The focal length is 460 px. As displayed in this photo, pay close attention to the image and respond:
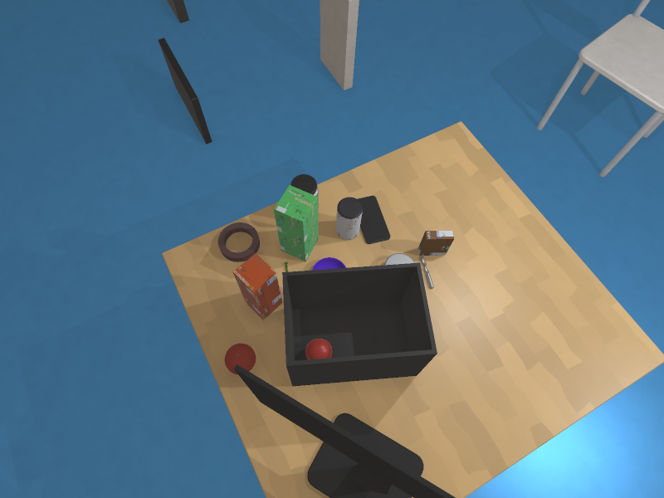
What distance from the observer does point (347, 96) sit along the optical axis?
2.41m

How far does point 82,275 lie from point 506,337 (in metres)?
1.68

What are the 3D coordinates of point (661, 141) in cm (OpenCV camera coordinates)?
(167.4, -54.5, 231.8)

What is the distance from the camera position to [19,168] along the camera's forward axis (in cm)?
216.1

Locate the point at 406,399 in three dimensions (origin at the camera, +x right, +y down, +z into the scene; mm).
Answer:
(175, 356, 1079)

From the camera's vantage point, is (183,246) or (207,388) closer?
(183,246)

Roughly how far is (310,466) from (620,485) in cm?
127.5

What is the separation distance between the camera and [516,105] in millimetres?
2406

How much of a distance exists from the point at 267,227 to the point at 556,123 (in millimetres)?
1816

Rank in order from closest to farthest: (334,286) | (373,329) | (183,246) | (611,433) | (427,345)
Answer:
(427,345) → (334,286) → (373,329) → (183,246) → (611,433)

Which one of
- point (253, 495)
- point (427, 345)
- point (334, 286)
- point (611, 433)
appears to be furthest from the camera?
point (611, 433)

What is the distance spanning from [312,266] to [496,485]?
1070 mm

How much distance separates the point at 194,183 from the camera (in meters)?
2.14

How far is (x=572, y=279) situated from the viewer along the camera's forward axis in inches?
48.36

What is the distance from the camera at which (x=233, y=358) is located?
104.9cm

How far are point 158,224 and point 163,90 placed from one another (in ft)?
2.67

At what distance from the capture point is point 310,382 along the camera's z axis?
3.478 feet

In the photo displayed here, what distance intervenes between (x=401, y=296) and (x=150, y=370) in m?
1.11

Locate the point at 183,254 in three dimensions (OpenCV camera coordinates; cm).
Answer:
(-40.3, 1.5, 123.7)

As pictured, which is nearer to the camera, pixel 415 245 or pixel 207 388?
pixel 415 245

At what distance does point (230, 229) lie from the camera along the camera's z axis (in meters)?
1.25

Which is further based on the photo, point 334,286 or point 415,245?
point 415,245

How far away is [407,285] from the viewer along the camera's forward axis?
3.584ft
